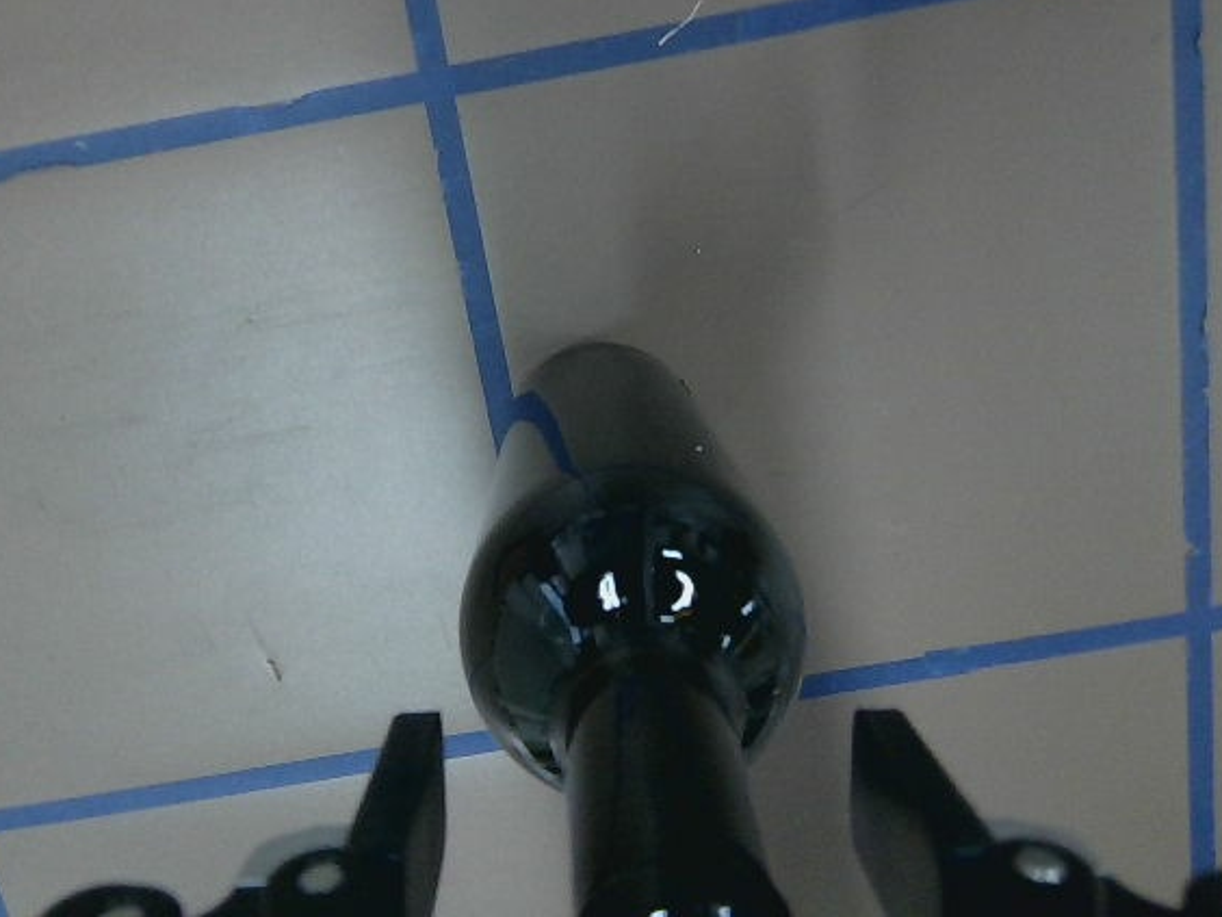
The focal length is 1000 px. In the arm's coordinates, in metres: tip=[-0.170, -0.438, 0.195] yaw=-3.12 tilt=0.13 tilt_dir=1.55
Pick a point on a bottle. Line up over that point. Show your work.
Bottle: pixel (631, 612)
Where the gripper would land: (604, 434)
Offset right in the image ≈ -0.001 m
Offset up in the image ≈ 0.014 m (measured parallel to the ground, though from here the point appears below the landing spot)
Image right, in the arm's axes = (cos(yaw), sin(yaw)) = (cos(-3.12), sin(-3.12)) = (-1.000, -0.022)
Image up, in the arm's axes = (-sin(yaw), cos(yaw)) = (0.022, -1.000)
Move = offset right × image right + offset up × image up = -0.001 × (-1.000, -0.022) + 0.014 × (0.022, -1.000) = (0.001, -0.014) m
Goal = tip + move = (-0.170, -0.438) + (0.001, -0.014) = (-0.169, -0.452) m
Distance to move = √(0.001² + (-0.014)²) = 0.014 m
Lined up already (within 0.02 m)? 0.014 < 0.02, so yes
